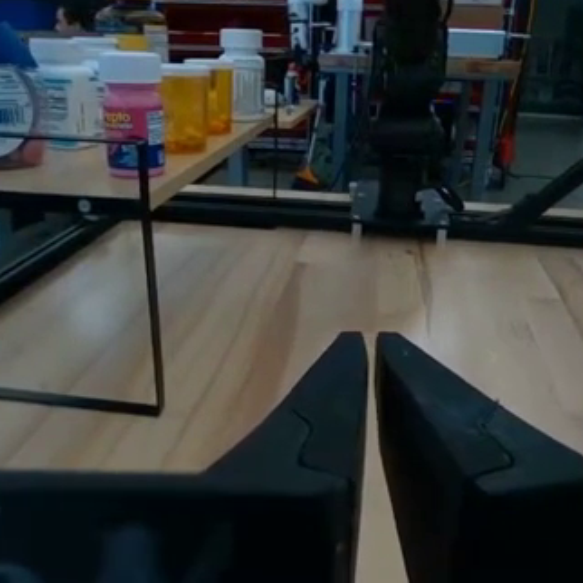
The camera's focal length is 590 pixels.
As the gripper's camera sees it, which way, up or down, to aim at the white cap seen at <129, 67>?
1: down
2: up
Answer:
2
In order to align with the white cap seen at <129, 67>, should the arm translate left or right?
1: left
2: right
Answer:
1
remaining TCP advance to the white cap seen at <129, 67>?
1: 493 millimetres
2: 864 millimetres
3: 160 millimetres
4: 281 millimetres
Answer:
4
